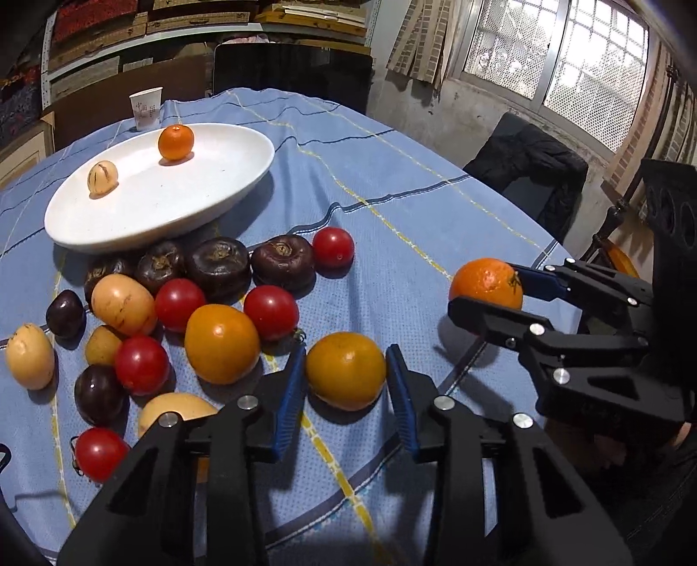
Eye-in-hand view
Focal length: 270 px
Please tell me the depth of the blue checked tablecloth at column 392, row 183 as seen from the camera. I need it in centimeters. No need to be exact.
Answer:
30 cm
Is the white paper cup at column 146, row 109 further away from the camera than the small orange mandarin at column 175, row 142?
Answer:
yes
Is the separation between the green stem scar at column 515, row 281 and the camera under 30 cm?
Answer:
yes
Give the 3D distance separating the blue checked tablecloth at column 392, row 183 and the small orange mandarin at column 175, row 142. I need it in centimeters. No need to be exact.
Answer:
26 cm
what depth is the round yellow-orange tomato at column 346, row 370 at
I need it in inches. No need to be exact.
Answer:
4 in
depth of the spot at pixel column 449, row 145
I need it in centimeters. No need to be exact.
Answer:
130 cm
